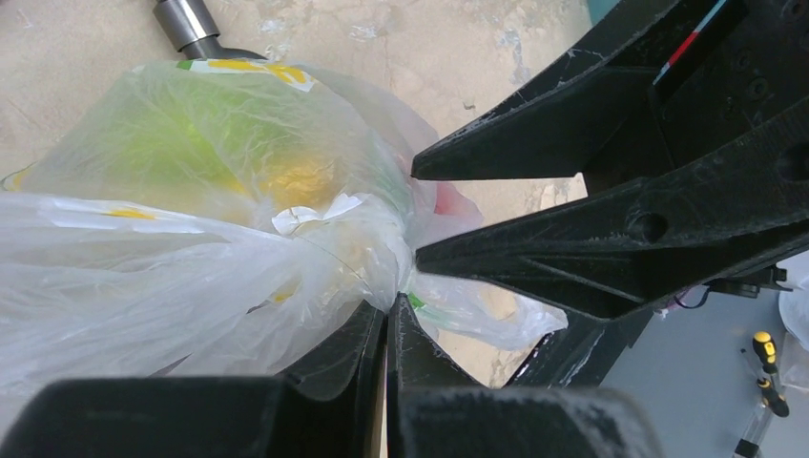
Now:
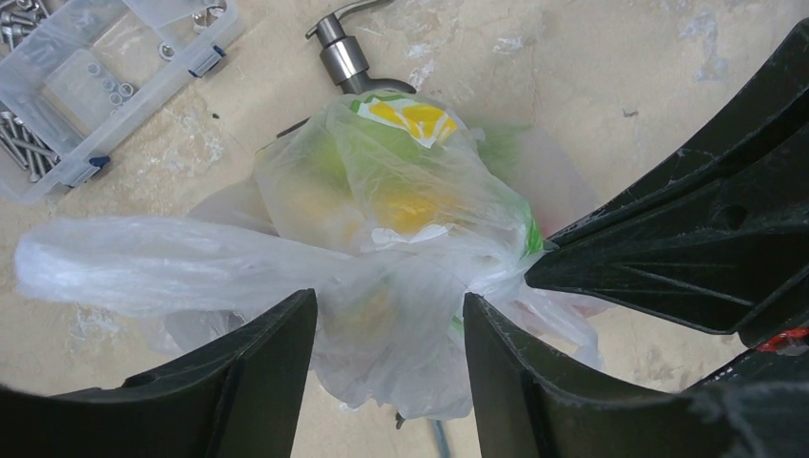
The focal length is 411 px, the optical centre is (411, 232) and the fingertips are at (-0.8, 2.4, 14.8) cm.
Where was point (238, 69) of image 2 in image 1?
[21, 13]
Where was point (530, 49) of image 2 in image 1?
[383, 39]
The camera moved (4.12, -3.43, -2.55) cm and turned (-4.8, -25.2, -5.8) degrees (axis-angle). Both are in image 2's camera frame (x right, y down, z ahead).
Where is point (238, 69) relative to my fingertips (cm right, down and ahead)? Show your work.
In image 1: (21, 13)
Lens distortion: small
Without the rotation = (21, 13) rotated by (4.8, 25.2, 5.8) degrees = (285, 2)
Shift in y = 2 - 69 = -67 px
Pixels from centre = 2 - 232 = -230 px
Depth = (focal length * move down - pixels from centre * move ahead) / shift = (411 * (-3.43) - (-230) * (-2.55)) / (-67) = (-1409.73 - 586.5) / (-67) = -1996.23 / (-67) = 29.8 cm
Right of the camera = (x - centre x) * depth / focal length = (238 - 411) * 29.8 / 411 = -12.5 cm
Down from the camera = (y - centre y) * depth / focal length = (69 - 232) * 29.8 / 411 = -11.8 cm
From the fingertips = (right, down, depth) - fingertips = (-12.5, -11.8, 29.8) - (-0.8, 2.4, 14.8) = (-11.7, -14.2, 15.0) cm
Between the fingers? no
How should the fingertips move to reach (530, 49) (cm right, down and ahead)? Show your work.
In image 1: (383, 39)
Lens distortion: small
Without the rotation = (383, 39) rotated by (4.8, 25.2, 5.8) degrees = (600, -16)
Shift in x = 600 - 530 = 70 px
Pixels from centre = 600 - 411 = 189 px
Depth = (focal length * move right - pixels from centre * move ahead) / shift = (411 * 4.12 - 189 * (-2.55)) / 70 = (1693.32 - (-481.95)) / 70 = 2175.27 / 70 = 31.1 cm
Right of the camera ≈ 9.1 cm
Down from the camera ≈ -13.9 cm
From the fingertips = (right, down, depth) - fingertips = (9.1, -13.9, 31.1) - (-0.8, 2.4, 14.8) = (9.9, -16.3, 16.3) cm
Between the fingers? no
